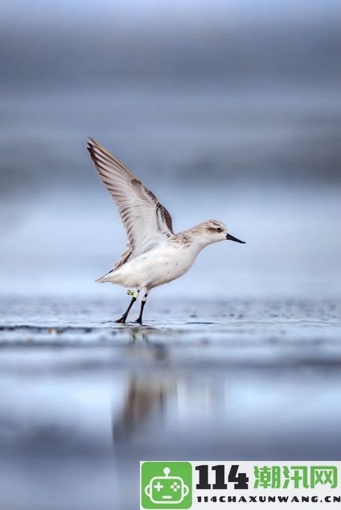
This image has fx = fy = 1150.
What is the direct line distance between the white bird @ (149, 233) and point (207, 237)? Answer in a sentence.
From the white bird @ (149, 233) to point (207, 237) it is 2.5 in.
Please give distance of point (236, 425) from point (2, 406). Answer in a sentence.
Point (236, 425) and point (2, 406) sit about 5.9 in from each other.
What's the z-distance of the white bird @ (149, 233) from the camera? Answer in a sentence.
Seen from the camera, the white bird @ (149, 233) lies at a depth of 44.3 in.
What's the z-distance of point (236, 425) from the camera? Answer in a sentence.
Point (236, 425) is at a depth of 28.4 in.
